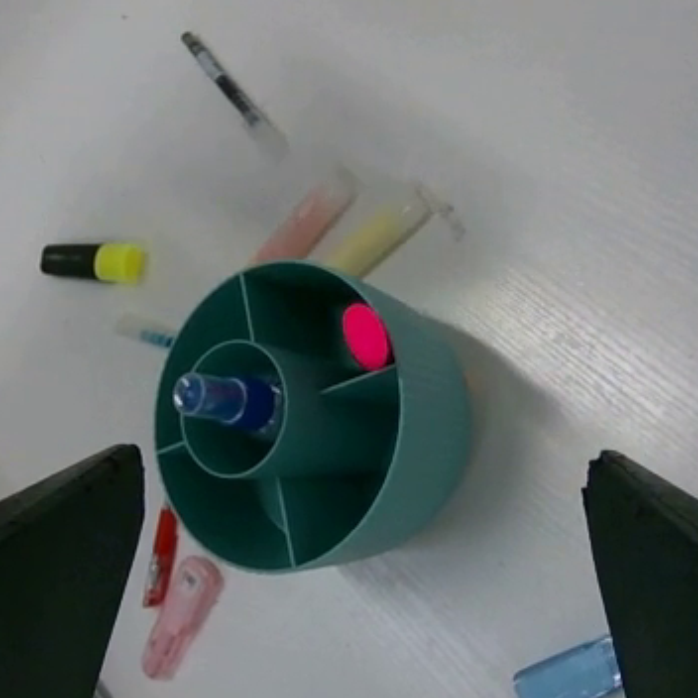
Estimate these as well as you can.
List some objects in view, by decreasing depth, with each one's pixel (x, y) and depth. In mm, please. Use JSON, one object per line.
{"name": "yellow highlighter", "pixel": [117, 262], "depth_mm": 554}
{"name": "black pen", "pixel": [258, 125], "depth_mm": 522}
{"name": "red pen", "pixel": [163, 558], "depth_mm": 508}
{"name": "pink marker", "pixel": [197, 585], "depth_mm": 482}
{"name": "pale pink tube", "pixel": [326, 203], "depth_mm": 480}
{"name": "yellow highlighter", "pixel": [387, 229], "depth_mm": 452}
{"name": "teal round pen holder", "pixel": [357, 465], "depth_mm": 393}
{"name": "blue marker", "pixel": [252, 405], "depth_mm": 327}
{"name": "pink marker", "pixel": [365, 336], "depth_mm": 325}

